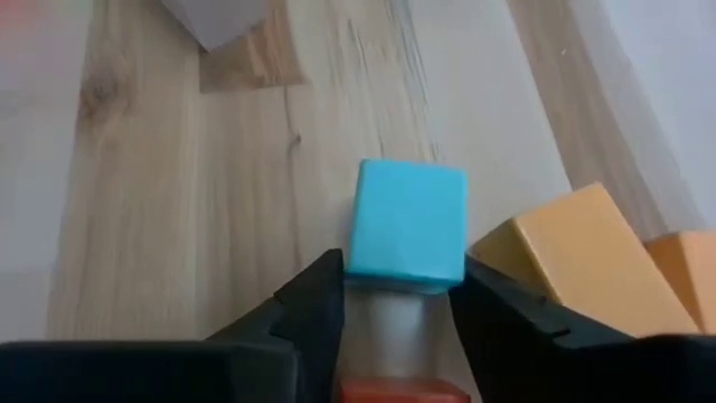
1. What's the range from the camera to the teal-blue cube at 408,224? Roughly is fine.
approx. 4 inches
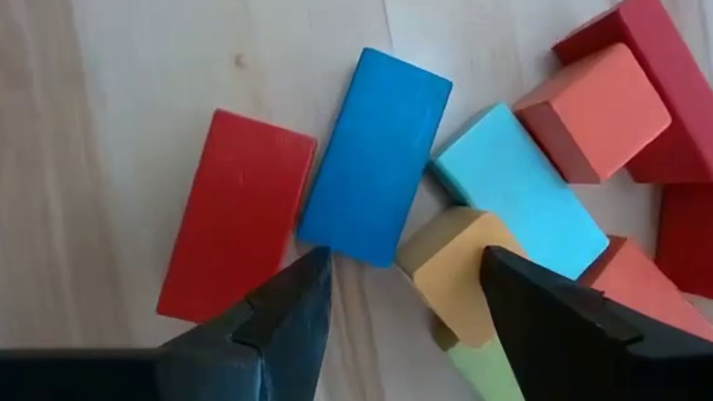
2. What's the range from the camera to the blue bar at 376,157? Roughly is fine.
approx. 4 inches
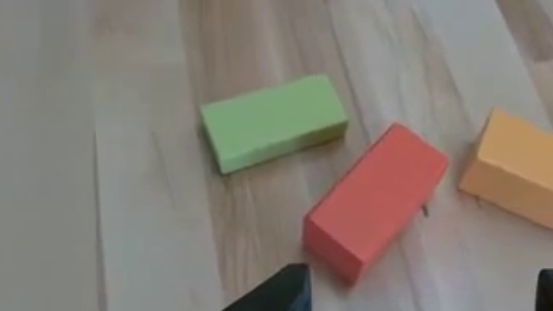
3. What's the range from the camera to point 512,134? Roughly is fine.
approx. 9 inches
